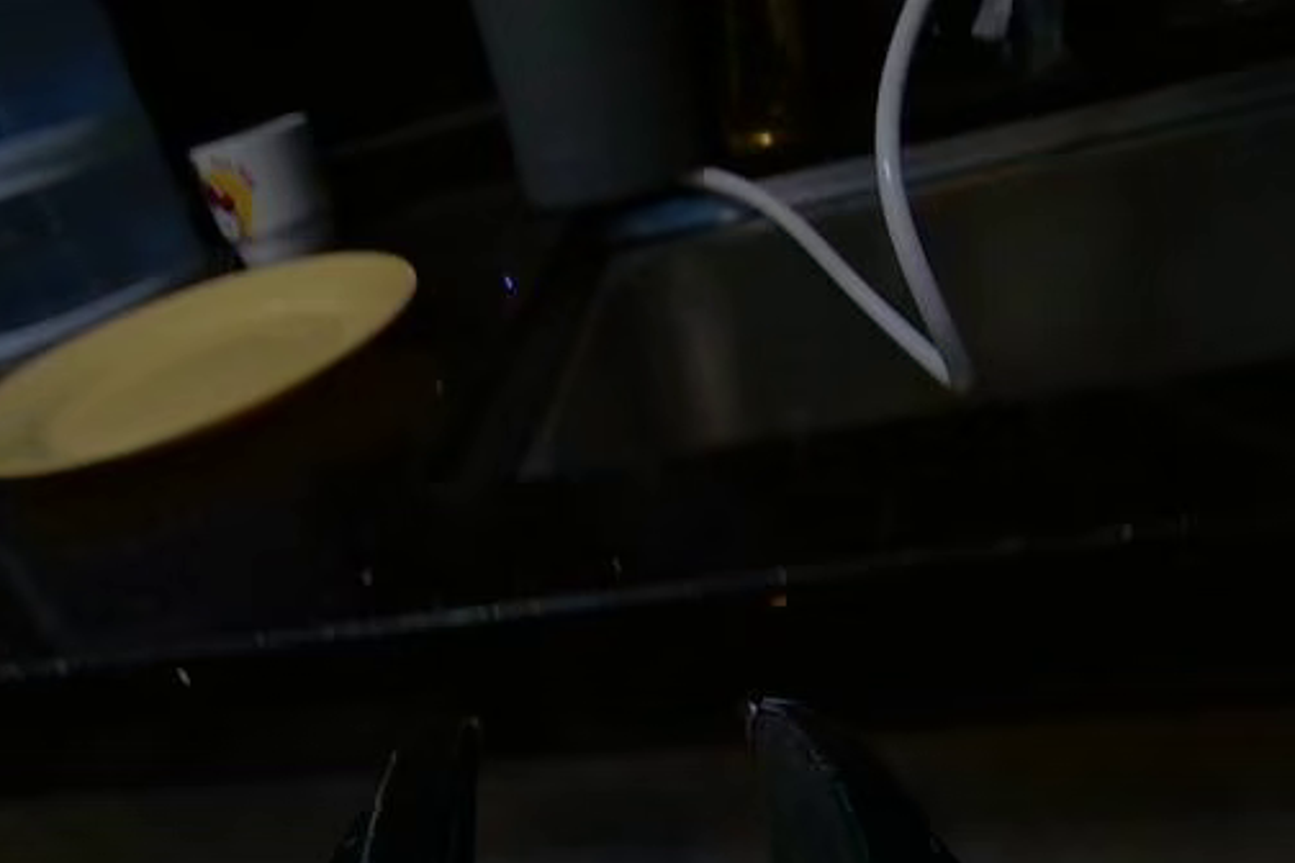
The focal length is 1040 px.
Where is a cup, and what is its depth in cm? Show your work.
Pixel: (263, 188)
Edge pixels: (213, 214), (317, 176)
Apparent span = √((317 - 213)² + (214 - 176)²) = 111 px
Actual span ≈ 7.2 cm
Distance = focal length · actual span / apparent span = 1040 · 7.2 / 111 = 67.5 cm
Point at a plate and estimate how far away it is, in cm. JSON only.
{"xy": [73, 389], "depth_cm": 50.5}
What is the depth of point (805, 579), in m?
0.213
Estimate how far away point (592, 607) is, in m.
0.230
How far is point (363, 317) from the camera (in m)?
0.472
